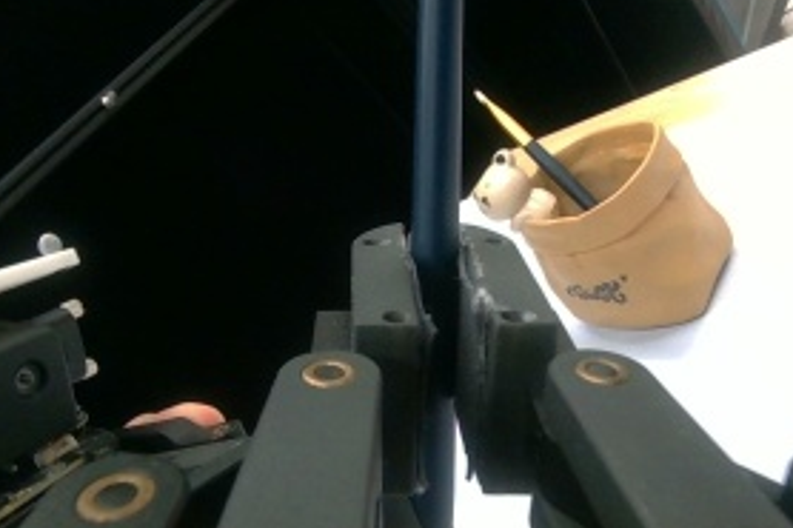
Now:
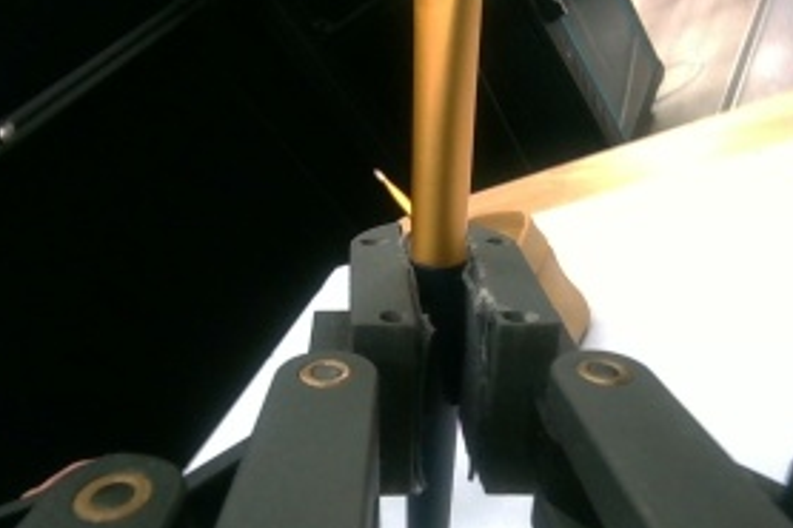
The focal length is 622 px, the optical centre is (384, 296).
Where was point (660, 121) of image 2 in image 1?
[790, 31]
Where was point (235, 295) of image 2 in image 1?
[332, 248]
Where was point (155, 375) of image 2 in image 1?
[260, 329]
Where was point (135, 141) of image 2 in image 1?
[228, 99]
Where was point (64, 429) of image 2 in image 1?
[179, 382]
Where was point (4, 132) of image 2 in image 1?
[106, 99]
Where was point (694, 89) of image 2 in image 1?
out of view
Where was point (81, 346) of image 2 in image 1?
[190, 303]
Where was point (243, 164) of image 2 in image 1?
[334, 114]
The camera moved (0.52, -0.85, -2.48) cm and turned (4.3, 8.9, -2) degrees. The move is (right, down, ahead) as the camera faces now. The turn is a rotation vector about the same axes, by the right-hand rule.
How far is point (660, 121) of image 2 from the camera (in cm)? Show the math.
Same point in image 1: (790, 31)
Lens distortion: small
Corrected for the turn = (790, 31) rotated by (-4.3, -8.9, 2) degrees = (663, 115)
Parallax in y = 115 − 121 = -6 px, too small to triangulate
Depth by eye ≈ 193.0 cm
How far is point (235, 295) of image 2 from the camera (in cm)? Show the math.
Same point in image 1: (332, 248)
Lens distortion: small
Corrected for the turn = (332, 248) rotated by (-4.3, -8.9, 2) degrees = (234, 291)
Parallax in y = 291 − 295 = -4 px, too small to triangulate
Depth by eye ≈ 136.3 cm
